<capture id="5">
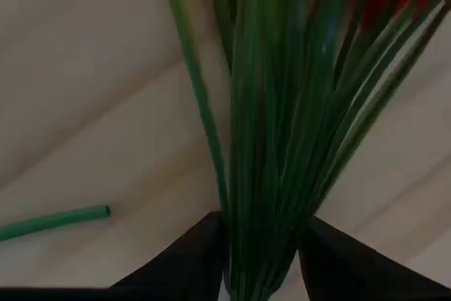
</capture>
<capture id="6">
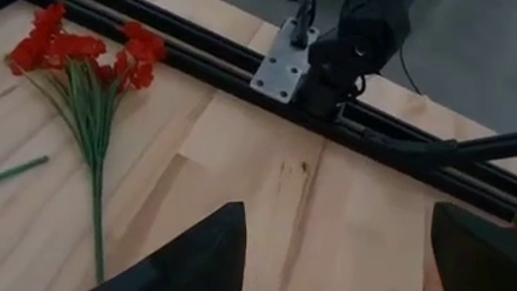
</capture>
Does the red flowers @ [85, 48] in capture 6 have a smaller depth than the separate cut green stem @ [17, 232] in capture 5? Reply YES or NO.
NO
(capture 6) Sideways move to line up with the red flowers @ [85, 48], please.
22.4 centimetres to the left
